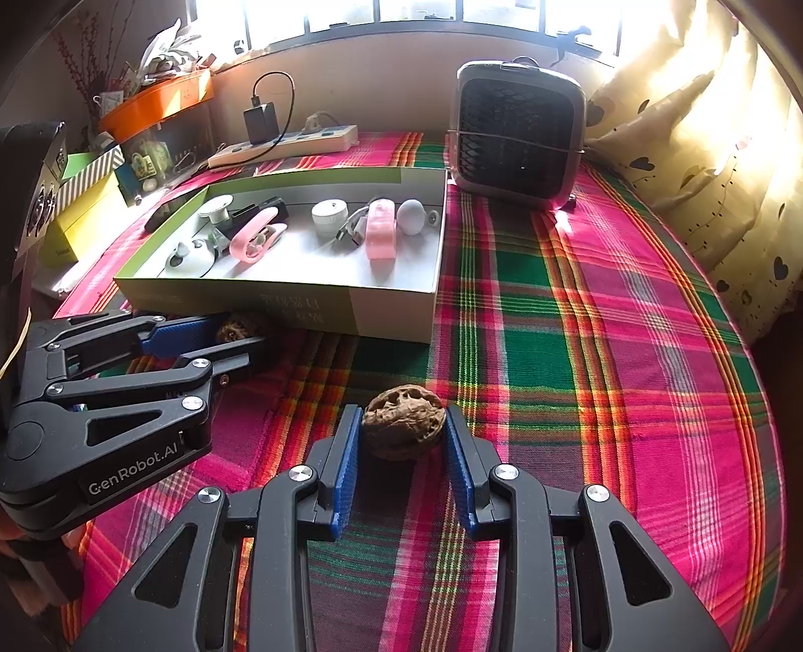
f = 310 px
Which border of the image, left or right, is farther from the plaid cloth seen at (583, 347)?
left
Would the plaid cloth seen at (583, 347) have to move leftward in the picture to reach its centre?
yes
